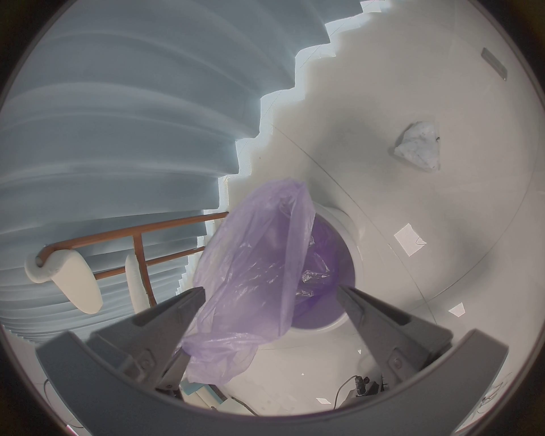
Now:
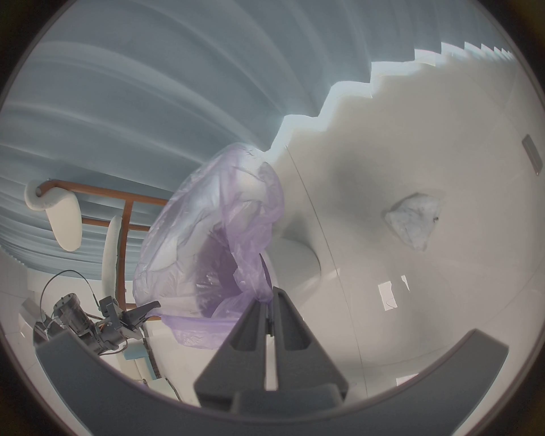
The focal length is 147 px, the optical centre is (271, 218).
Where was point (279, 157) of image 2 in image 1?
[270, 137]
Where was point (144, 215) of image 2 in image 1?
[158, 246]
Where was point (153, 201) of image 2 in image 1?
[161, 226]
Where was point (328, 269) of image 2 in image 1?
[361, 221]
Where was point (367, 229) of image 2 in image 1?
[382, 170]
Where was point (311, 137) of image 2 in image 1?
[295, 107]
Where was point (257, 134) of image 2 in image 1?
[244, 122]
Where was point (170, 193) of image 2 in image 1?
[174, 213]
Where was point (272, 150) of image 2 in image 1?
[262, 133]
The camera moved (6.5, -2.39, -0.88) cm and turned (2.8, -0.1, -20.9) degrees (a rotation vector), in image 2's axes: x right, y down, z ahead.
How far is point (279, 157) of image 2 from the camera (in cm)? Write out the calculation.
Match in image 1: (270, 137)
Lens distortion: too large to triangulate
Estimated depth ≈ 49.1 cm
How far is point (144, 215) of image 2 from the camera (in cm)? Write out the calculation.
Match in image 1: (158, 246)
Lens distortion: too large to triangulate
Estimated depth ≈ 58.6 cm
